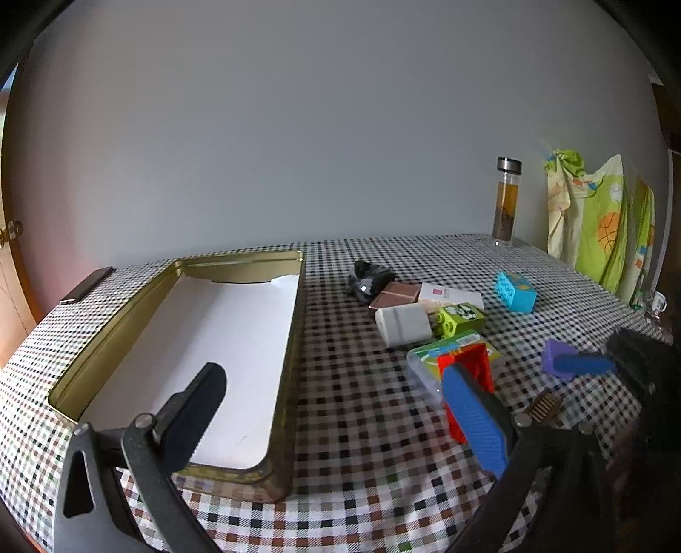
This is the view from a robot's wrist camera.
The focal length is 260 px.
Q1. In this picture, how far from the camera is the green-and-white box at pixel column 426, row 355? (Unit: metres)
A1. 0.189 metres.

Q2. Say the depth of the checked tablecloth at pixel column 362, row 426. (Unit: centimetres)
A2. It's 16.2 centimetres away.

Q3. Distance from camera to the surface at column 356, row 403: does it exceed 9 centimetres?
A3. Yes

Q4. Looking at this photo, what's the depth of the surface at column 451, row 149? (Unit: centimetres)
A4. The depth is 48.4 centimetres.

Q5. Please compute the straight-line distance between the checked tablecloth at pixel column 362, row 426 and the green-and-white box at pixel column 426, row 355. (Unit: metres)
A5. roughly 0.073 metres

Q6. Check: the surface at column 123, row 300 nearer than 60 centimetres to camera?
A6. Yes

